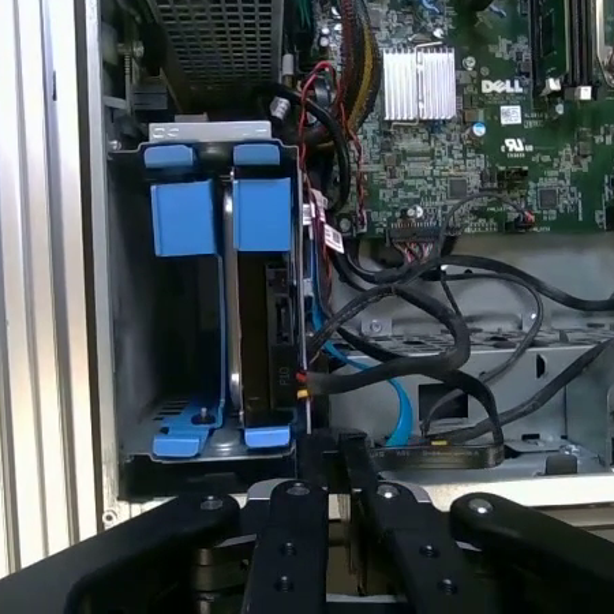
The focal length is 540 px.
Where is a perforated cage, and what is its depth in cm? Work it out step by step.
Position in the image: (220, 19)
Edges: (165, 36), (281, 33)
Span in the image = √((281 - 165)² + (36 - 33)²) = 116 px
Actual span ≈ 5.0 cm
Distance = focal length × actual span / span in the image = 540 × 5.0 / 116 = 23.3 cm
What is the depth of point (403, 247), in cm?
33.5
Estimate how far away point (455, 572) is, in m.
0.079
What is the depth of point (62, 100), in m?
0.348
